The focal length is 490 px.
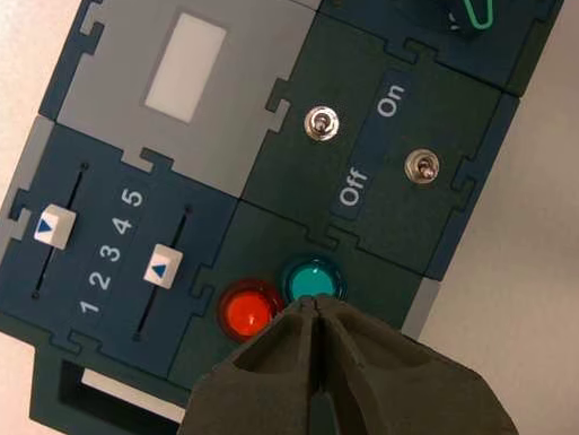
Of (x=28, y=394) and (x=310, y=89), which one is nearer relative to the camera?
(x=310, y=89)

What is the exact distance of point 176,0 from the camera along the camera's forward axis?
239 mm

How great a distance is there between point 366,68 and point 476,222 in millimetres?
145

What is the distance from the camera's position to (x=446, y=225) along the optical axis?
24.3cm

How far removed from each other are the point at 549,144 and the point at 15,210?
1.061ft

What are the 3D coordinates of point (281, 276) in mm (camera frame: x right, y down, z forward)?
(-4, 29, 242)

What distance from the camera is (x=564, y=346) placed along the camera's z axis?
0.332 meters

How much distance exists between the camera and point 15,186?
0.787 ft

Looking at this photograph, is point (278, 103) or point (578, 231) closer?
point (278, 103)

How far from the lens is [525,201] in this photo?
0.327 m

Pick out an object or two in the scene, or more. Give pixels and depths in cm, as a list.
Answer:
- red button (248, 309): 23.6 cm

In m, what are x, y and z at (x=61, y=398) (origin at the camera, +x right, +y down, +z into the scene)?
(-0.117, 0.093, 0.246)

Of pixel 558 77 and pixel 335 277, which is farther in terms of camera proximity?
pixel 558 77

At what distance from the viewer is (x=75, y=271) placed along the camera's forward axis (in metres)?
0.242

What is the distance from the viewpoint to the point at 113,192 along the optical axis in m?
0.241

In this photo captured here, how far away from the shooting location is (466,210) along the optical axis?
0.797 feet

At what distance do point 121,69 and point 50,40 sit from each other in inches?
3.96

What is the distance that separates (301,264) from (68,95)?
0.464 ft
